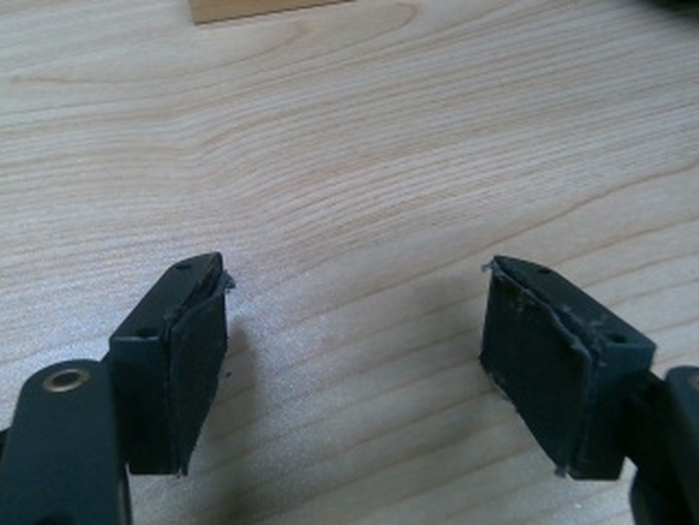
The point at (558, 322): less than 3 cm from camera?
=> No.
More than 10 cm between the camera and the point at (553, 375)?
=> No.
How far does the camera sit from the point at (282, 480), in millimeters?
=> 94 mm.
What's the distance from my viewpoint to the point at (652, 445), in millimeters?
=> 65 mm.
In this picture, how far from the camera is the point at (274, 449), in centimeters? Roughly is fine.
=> 10 cm.
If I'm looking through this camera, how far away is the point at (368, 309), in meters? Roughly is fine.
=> 0.11 m.
